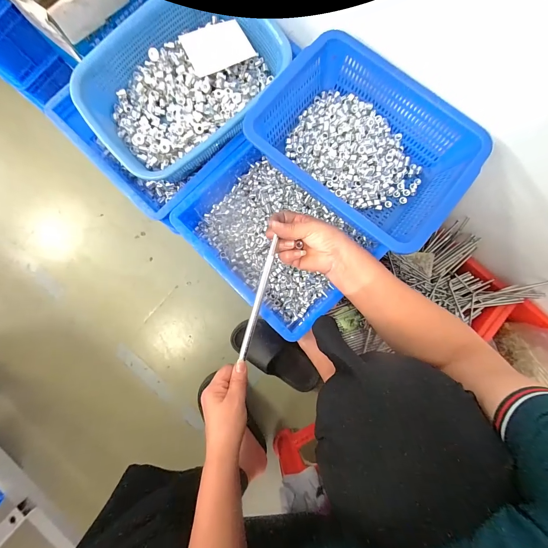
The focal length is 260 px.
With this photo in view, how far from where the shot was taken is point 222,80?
0.474 m

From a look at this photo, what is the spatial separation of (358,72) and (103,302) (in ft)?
2.724

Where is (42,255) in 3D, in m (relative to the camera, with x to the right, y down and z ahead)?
(-0.679, -0.053, 0.763)

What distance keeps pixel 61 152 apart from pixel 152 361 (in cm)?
73.3

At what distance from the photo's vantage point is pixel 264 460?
0.620 metres

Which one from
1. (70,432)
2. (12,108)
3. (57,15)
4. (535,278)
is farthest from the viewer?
(12,108)

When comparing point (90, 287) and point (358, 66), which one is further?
point (90, 287)

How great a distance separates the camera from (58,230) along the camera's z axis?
0.766 meters

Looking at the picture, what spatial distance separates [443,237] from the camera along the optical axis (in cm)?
59.0

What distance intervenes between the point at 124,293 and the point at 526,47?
39.36 inches

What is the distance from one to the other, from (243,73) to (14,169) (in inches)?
32.88

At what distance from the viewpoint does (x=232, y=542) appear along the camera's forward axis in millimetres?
293

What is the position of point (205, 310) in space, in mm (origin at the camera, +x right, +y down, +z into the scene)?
(-199, 108, 762)

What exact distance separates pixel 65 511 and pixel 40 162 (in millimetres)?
983

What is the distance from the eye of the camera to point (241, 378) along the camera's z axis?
0.375 metres

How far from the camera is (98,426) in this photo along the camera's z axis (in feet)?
2.317

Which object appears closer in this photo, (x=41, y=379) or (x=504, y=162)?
(x=504, y=162)

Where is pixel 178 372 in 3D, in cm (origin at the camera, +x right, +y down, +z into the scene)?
(-26.6, 27.5, 72.8)

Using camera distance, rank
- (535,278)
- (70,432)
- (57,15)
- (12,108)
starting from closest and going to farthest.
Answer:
(57,15), (535,278), (70,432), (12,108)

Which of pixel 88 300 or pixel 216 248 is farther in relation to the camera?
pixel 88 300

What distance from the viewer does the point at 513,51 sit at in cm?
43.2

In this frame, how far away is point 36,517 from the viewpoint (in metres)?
0.576

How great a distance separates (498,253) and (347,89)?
18.30 inches
